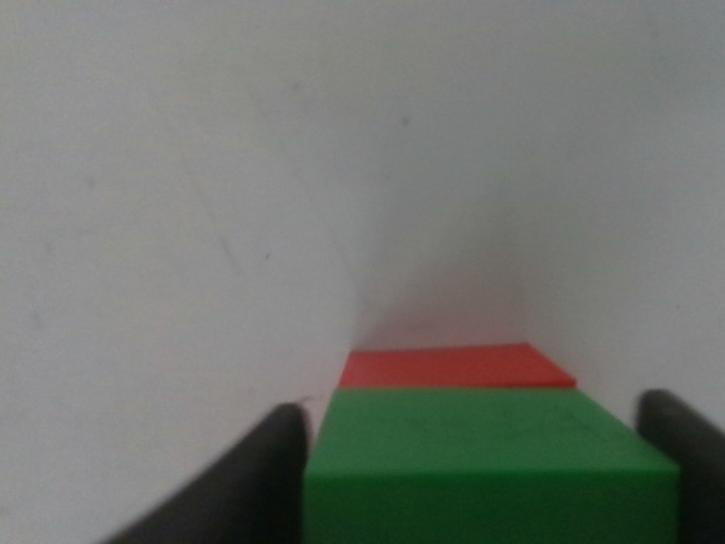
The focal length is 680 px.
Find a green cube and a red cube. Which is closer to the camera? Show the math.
Green cube: pixel (482, 463), depth ≈ 9.6 cm
Red cube: pixel (452, 367), depth ≈ 16.7 cm
Compare the depths: 9.6 < 16.7
Closer: green cube
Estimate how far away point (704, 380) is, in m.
0.190
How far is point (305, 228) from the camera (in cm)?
18.1
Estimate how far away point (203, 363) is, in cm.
18.2
